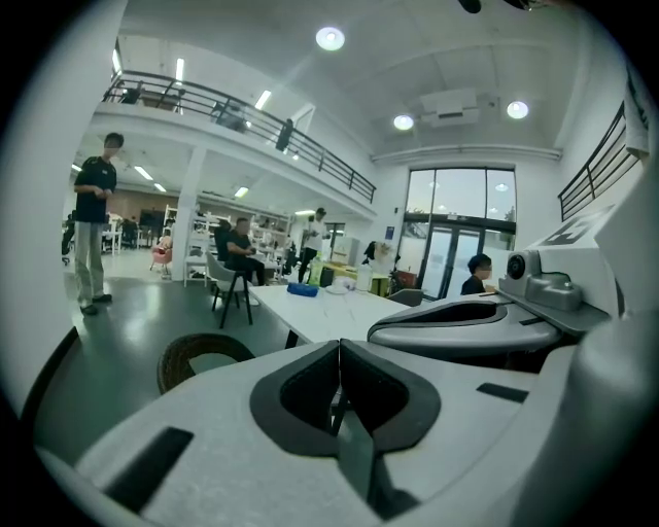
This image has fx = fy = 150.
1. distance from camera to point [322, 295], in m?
0.809 m
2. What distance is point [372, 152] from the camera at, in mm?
5021 mm
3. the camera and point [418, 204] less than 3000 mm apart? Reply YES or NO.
NO
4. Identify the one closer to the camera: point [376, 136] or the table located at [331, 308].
the table located at [331, 308]
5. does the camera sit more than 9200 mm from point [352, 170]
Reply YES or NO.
NO
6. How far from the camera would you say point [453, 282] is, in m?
3.959 m
